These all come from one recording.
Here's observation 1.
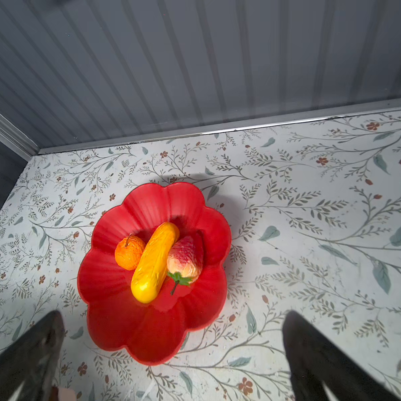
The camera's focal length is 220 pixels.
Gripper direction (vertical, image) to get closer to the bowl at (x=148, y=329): down.
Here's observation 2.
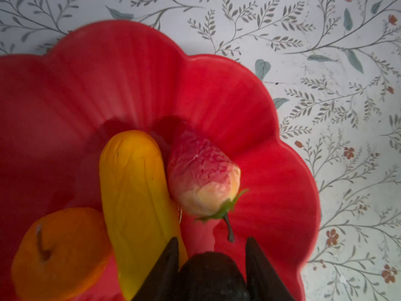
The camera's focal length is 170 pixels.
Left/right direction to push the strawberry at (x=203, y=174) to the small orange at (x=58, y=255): left.
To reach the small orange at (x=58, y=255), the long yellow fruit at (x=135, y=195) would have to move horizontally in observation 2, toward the left.
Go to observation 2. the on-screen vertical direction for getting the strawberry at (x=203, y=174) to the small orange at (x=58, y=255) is down
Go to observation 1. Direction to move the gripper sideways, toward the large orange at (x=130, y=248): left.
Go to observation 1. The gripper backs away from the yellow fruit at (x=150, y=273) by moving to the right.
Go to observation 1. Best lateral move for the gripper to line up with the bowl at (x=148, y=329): left.
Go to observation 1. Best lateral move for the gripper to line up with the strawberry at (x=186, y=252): right.
